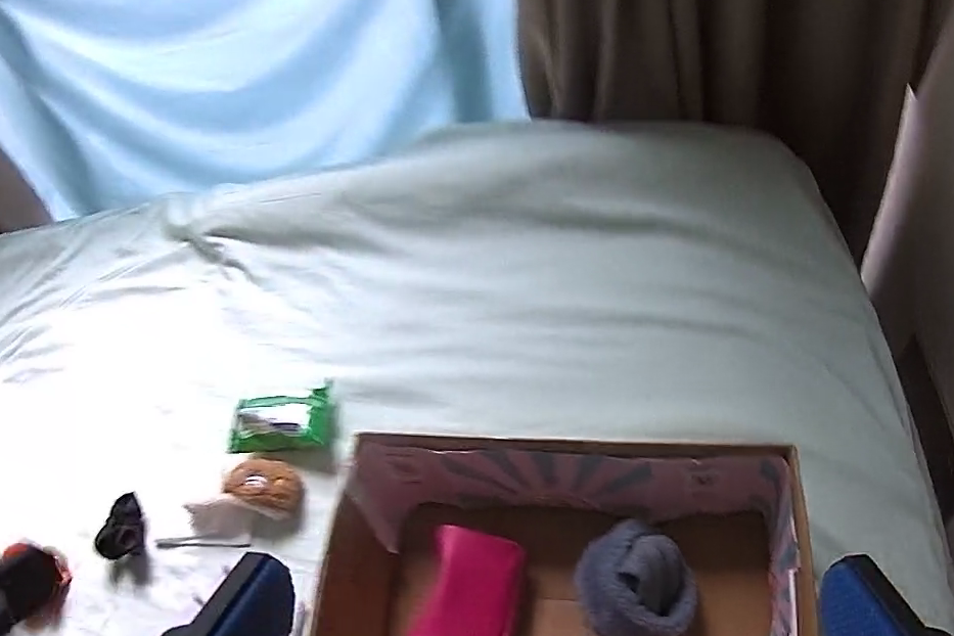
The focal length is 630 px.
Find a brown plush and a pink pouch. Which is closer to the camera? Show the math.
Brown plush: at (263, 487), depth ≈ 47.2 cm
Pink pouch: at (466, 592), depth ≈ 39.6 cm
Comparison: 39.6 < 47.2
Closer: pink pouch
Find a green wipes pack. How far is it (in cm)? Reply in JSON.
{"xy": [282, 418], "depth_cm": 50.9}
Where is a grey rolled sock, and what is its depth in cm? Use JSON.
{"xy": [638, 597], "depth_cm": 36.0}
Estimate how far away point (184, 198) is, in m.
0.766
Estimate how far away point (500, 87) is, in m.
0.922
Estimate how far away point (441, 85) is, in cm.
91.2
